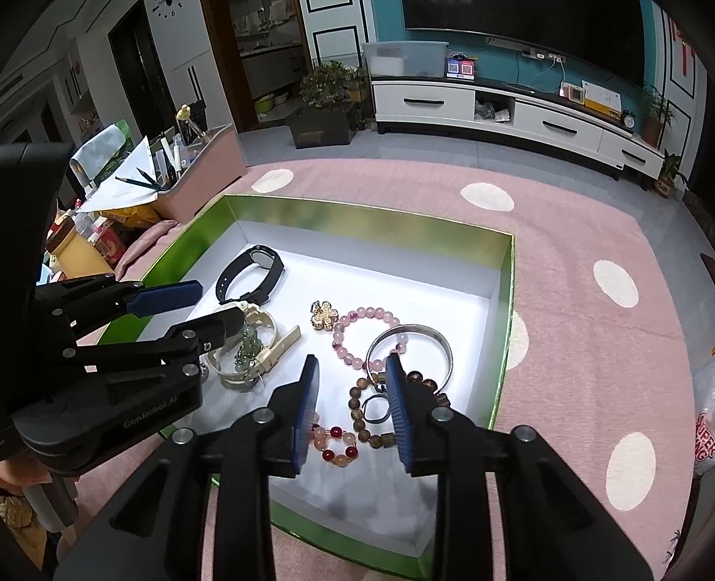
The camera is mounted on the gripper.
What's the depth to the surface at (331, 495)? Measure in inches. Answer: 5.7 in
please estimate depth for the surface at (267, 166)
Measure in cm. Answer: 45.6 cm
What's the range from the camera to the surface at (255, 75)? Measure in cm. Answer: 218.6 cm
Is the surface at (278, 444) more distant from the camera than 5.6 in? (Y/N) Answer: N
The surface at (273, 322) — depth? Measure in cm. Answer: 21.2 cm
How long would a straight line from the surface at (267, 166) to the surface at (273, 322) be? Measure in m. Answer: 0.363 m
